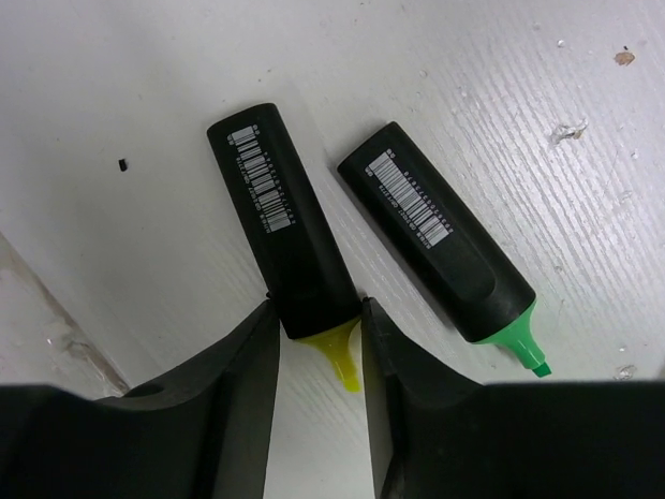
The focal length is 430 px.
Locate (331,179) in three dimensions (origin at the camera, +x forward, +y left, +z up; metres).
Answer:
(0.142, 0.000, 0.023)

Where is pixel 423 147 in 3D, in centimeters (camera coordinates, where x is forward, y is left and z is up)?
(13.9, -3.0, 3.3)

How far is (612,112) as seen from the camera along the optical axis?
5.27 inches

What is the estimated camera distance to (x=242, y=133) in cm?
13.3

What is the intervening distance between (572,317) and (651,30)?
0.094 m

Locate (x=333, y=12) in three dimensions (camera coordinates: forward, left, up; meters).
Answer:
(0.131, 0.000, 0.074)

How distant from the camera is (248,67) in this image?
0.136m

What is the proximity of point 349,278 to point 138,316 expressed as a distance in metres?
0.079

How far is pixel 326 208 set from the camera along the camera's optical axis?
144mm

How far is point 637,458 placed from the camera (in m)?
0.030

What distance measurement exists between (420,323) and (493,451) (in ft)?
0.403

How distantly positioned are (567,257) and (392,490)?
110 millimetres

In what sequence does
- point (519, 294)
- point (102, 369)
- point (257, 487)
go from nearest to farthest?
1. point (257, 487)
2. point (519, 294)
3. point (102, 369)

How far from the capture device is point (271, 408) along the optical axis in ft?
0.374

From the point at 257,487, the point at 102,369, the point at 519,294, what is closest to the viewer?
the point at 257,487

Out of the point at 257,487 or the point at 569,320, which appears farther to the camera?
the point at 569,320

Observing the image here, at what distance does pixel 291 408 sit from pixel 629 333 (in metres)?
0.126

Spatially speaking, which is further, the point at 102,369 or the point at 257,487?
the point at 102,369

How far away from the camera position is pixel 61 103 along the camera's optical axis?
0.462 feet

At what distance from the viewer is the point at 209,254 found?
149mm

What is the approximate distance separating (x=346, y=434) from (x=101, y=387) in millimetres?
96

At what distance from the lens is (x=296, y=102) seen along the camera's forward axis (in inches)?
5.42

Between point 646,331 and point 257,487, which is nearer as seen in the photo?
point 257,487
